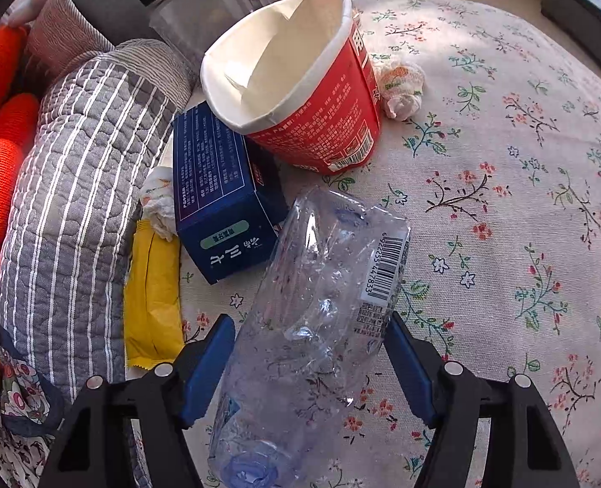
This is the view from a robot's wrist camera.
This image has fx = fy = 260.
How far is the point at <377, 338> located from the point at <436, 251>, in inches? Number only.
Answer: 2.4
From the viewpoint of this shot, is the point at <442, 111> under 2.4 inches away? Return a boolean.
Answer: False
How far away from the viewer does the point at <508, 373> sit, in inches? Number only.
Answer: 3.6
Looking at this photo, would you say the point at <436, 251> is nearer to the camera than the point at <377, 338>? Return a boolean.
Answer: False
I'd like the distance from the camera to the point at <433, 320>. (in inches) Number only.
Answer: 4.6
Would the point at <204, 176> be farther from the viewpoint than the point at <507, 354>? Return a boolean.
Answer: True
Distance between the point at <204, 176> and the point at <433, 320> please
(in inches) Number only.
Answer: 5.9
